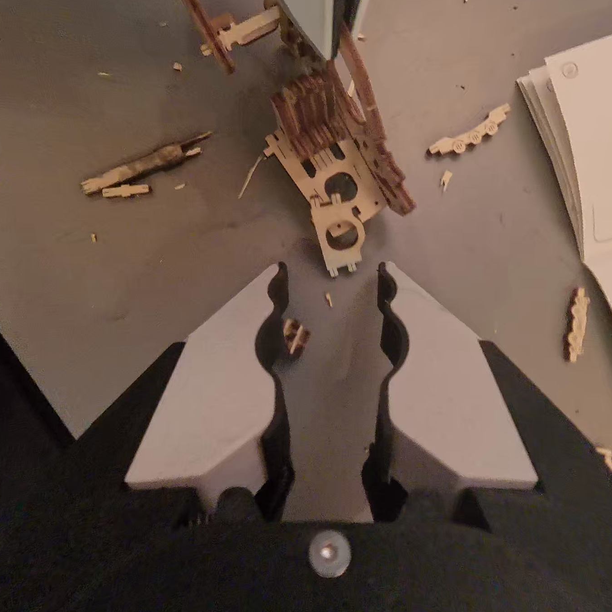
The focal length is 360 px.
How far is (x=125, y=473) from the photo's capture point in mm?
66

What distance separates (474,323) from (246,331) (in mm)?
109

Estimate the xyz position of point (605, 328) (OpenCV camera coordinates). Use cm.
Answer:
(13.7, 1.0, 15.5)

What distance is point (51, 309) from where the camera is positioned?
0.160 m

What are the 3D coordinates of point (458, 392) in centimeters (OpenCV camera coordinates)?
(3.4, 1.9, 7.7)

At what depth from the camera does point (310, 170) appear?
147mm

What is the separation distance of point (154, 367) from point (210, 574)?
5.0cm

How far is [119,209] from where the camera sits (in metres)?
0.161

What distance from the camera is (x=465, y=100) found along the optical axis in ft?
0.520

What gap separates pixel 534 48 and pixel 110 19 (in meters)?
0.189

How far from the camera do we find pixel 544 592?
0.044 metres

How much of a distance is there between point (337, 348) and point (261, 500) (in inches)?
2.79

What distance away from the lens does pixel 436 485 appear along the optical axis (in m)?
0.065

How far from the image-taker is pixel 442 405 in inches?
2.91

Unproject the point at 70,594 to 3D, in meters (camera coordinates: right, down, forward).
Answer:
(-0.031, 0.038, 0.052)

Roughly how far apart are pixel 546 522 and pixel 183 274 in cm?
14.6

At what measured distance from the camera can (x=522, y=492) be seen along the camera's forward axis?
0.059 m
